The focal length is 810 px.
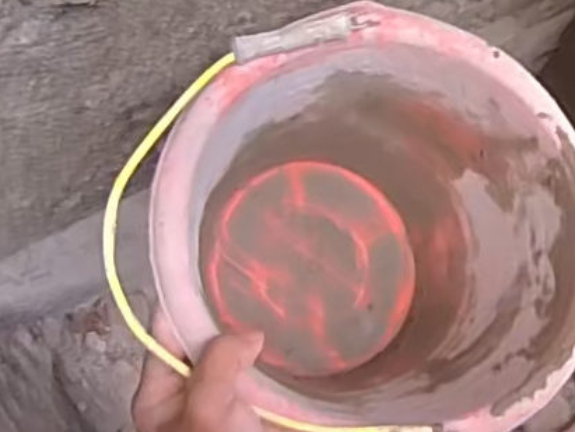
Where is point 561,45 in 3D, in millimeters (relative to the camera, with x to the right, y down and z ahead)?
(333, -207, 988)

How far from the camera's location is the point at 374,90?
1.888ft

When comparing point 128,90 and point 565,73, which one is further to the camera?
point 565,73

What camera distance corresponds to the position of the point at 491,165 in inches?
23.35

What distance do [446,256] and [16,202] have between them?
378 millimetres

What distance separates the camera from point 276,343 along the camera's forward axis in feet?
2.159

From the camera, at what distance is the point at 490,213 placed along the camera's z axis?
0.607m

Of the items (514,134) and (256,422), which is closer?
(256,422)

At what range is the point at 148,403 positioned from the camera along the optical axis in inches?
17.46

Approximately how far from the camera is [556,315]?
20.91 inches

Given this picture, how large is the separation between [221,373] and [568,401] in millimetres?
1128

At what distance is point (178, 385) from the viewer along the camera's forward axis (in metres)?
0.442

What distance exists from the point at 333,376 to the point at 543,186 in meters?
0.223

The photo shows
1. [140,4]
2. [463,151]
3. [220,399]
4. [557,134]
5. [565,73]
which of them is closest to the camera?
[220,399]

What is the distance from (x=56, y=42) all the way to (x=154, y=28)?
69mm

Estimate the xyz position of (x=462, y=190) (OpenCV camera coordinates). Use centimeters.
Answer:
(13.5, -1.9, 62.6)

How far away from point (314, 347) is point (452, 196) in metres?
0.167

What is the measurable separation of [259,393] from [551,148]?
0.848ft

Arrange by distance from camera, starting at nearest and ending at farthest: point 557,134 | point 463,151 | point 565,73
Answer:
point 557,134, point 463,151, point 565,73

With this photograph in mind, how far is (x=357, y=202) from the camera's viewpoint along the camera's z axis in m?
0.697

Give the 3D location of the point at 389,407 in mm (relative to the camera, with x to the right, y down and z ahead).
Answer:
(67, 125, 524)

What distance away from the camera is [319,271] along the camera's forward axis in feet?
2.234

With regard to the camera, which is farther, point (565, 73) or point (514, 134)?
point (565, 73)
